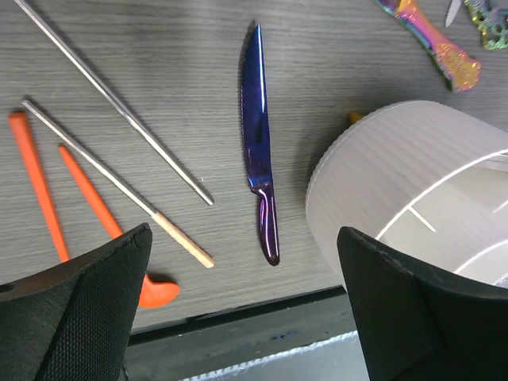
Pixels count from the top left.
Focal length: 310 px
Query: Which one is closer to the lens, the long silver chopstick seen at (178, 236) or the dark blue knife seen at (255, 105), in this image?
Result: The dark blue knife
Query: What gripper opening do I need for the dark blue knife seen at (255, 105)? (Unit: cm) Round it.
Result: 2cm
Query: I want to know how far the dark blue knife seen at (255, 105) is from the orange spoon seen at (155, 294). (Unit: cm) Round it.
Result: 18cm
